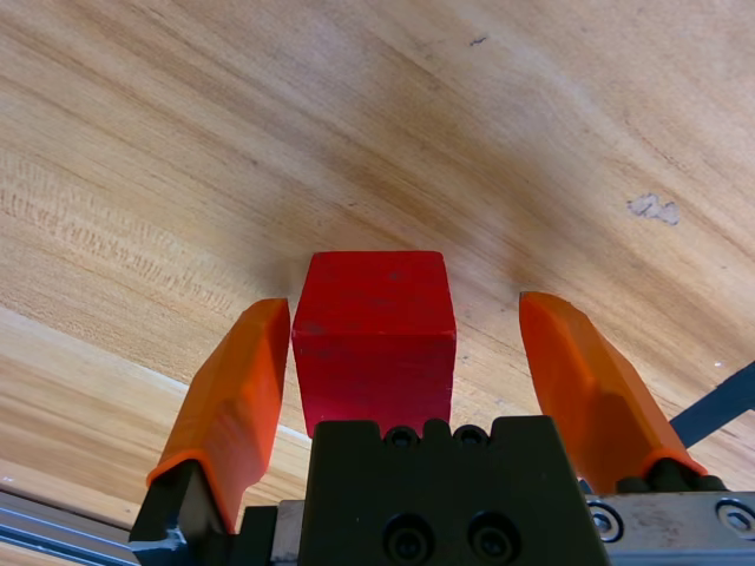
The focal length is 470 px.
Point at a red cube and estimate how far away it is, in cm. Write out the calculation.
Position in the image: (374, 336)
Endpoints: (293, 345), (456, 338)
Span in pixels = sqrt((456 - 293)**2 + (345 - 338)**2) = 163 px
Real span ~ 3.8 cm
Depth = focal length * real span / span in pixels = 470 * 3.8 / 163 = 11.0 cm
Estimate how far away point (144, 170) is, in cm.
13.1
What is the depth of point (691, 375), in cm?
16.8
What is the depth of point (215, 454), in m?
0.088
